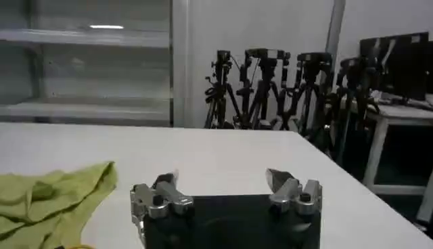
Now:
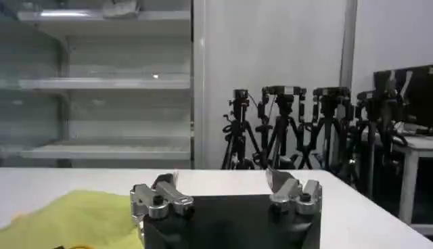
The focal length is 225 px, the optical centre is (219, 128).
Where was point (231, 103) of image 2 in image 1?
[213, 64]
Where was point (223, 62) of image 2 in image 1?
[208, 21]
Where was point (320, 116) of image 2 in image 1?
[302, 81]
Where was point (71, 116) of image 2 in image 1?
[45, 72]
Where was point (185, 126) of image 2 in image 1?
[165, 87]
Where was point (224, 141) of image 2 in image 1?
[205, 103]
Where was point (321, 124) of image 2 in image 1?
[302, 90]
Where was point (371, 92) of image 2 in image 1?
[354, 59]
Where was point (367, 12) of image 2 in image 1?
out of view
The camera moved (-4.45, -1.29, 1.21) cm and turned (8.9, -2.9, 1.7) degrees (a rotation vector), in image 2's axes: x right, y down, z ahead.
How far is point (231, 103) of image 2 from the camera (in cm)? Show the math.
Match in image 1: (213, 64)
Lens distortion: small
With the camera's turn undone = (213, 64) rotated by (-8.9, 2.9, -1.7) degrees = (223, 101)
Parallax in x = 223 - 231 = -8 px, too small to triangulate
Depth: about 134.3 cm
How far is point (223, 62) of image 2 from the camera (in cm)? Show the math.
Match in image 1: (208, 21)
Lens distortion: small
With the camera's turn undone = (208, 21) rotated by (-8.9, 2.9, -1.7) degrees = (217, 62)
Parallax in x = 217 - 223 = -6 px, too small to triangulate
Depth: about 167.6 cm
